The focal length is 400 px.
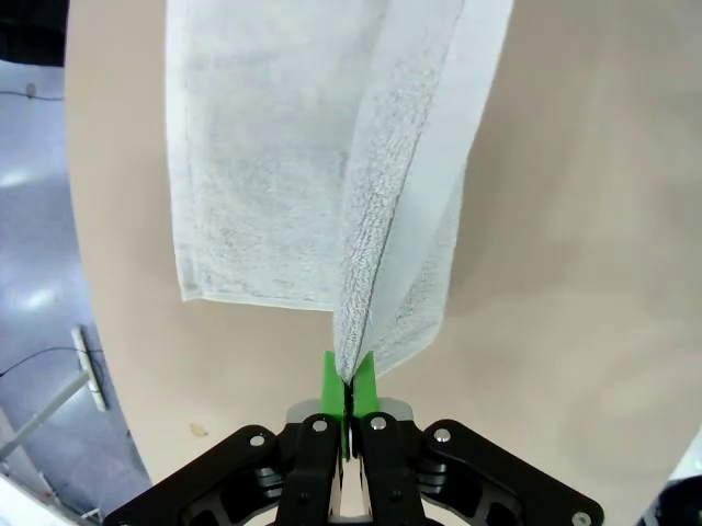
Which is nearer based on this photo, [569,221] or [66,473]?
[569,221]

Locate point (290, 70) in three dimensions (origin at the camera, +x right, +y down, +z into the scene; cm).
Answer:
(-3.7, -12.2, 22.1)

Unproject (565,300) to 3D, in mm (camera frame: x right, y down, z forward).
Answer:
(146, 21, 242)

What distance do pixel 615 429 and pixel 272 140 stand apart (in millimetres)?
354

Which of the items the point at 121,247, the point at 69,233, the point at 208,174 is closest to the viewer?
the point at 208,174

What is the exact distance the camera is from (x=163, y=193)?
0.267 metres

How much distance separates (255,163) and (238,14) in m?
0.102

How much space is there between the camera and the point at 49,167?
1.300 m

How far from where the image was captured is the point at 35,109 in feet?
3.981

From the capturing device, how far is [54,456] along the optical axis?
2.179m

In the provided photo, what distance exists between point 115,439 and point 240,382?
2.193 meters

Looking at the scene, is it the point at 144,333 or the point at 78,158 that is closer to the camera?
the point at 78,158

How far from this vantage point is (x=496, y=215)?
9.12 inches

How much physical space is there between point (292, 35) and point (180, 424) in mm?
354

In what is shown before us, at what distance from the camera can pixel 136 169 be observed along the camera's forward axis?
0.867 ft

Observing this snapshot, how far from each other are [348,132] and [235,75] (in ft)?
0.274

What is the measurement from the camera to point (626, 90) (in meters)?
0.187

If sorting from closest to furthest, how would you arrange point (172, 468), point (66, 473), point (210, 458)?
point (210, 458) < point (172, 468) < point (66, 473)

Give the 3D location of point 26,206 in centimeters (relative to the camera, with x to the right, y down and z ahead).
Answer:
(-150.1, -29.7, 139.7)

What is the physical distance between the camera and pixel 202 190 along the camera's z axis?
0.260 meters

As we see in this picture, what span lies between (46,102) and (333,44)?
168.6cm

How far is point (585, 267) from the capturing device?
0.232m

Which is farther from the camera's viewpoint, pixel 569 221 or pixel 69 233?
pixel 69 233
